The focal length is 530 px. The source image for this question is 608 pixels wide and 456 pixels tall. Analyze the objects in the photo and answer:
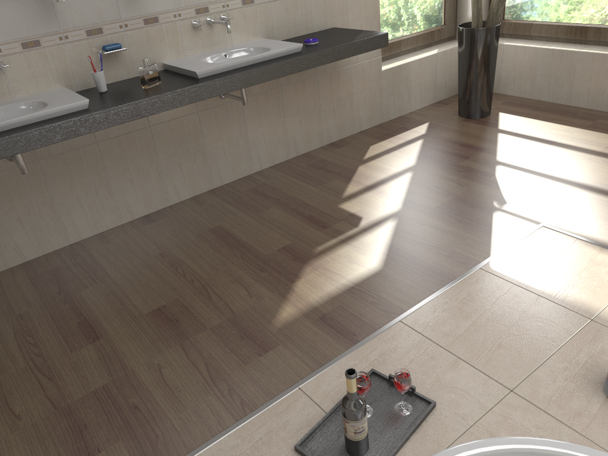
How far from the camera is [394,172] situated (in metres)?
3.27

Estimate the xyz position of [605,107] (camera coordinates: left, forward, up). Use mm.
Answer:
(-2159, 3766, 864)

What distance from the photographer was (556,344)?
186 cm

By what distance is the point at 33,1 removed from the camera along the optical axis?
7.93 feet

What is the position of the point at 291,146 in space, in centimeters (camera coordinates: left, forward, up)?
(8, 362, 56)

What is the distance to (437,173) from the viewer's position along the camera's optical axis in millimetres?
3185

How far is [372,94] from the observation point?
154 inches

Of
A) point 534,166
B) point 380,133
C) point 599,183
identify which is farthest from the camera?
point 380,133

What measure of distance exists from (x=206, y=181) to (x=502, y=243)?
1.79 meters

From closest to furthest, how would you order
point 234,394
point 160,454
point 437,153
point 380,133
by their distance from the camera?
point 160,454, point 234,394, point 437,153, point 380,133

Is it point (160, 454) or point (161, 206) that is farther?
point (161, 206)

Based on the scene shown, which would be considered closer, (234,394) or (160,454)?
(160,454)

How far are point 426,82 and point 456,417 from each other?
3.17 metres

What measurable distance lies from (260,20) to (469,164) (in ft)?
5.06

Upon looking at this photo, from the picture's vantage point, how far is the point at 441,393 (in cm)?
173

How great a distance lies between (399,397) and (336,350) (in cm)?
32

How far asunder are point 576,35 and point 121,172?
337cm

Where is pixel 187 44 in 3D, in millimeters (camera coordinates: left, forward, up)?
(646, 2929, 1019)

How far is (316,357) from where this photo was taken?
76.3 inches

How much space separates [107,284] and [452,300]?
159 centimetres

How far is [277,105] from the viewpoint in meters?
3.43

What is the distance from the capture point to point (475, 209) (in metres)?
2.75

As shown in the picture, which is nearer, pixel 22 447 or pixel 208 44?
pixel 22 447
